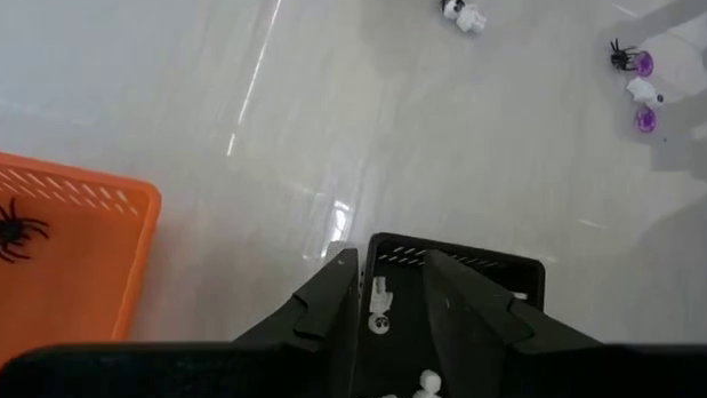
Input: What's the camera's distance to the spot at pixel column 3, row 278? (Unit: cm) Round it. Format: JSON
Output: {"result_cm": 19}
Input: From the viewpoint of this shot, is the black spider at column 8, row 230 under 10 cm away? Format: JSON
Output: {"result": false}
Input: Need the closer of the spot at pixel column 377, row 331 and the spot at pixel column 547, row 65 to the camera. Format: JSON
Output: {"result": "spot at pixel column 377, row 331"}
